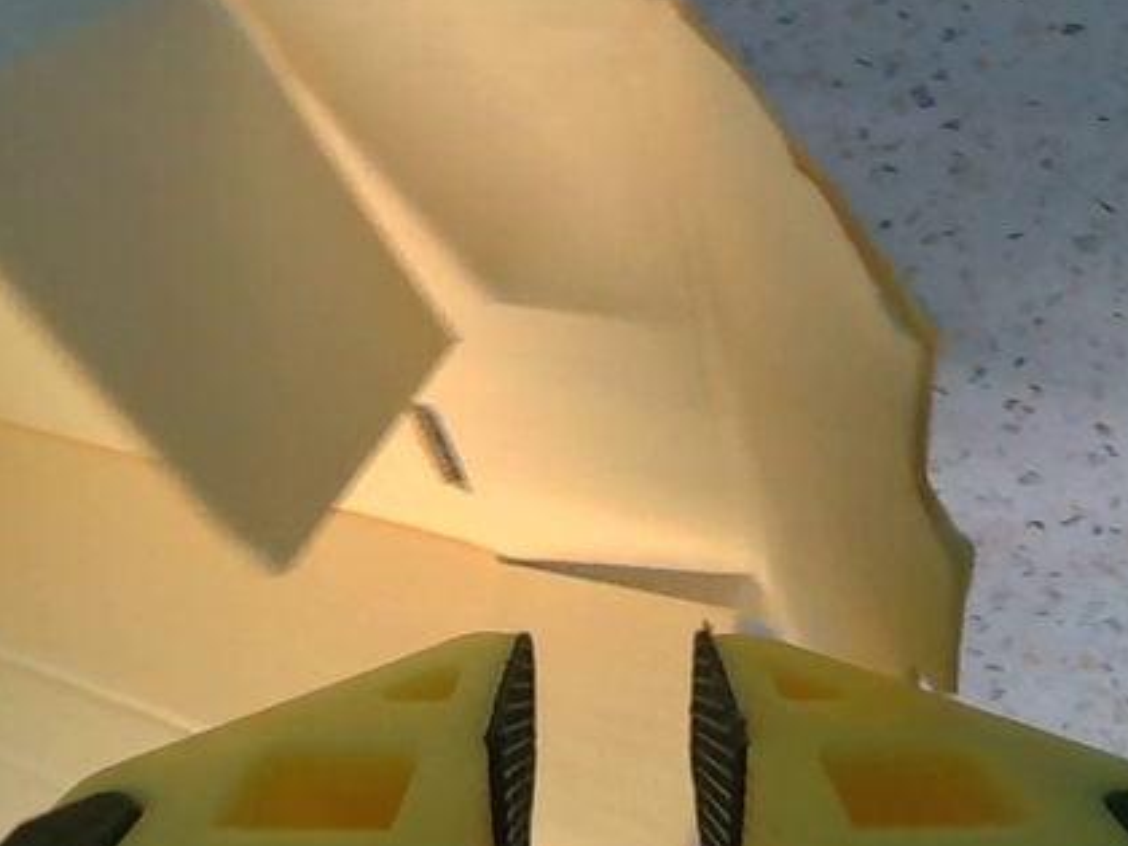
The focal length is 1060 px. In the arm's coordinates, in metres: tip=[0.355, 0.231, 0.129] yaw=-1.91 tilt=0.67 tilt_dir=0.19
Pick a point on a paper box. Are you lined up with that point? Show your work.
Paper box: at (232, 337)
Spot straight below the gripper: (764, 587)
Gap right in the image ≈ -0.028 m
Gap up in the image ≈ 0.031 m
Image right, in the arm's axes = (cos(yaw), sin(yaw)) = (cos(-1.91), sin(-1.91)) = (-0.333, -0.943)
Image up, in the arm's axes = (-sin(yaw), cos(yaw)) = (0.943, -0.333)
Move = gap right · image right + gap up · image up = -0.028 · (-0.333, -0.943) + 0.031 · (0.943, -0.333) = (0.039, 0.016) m
Target = tip + move = (0.355, 0.231) + (0.039, 0.016) = (0.394, 0.247) m
Length of the move = √(0.039² + 0.016²) = 0.042 m
Lined up (within 0.02 m)? 0.042 ≥ 0.02, so no
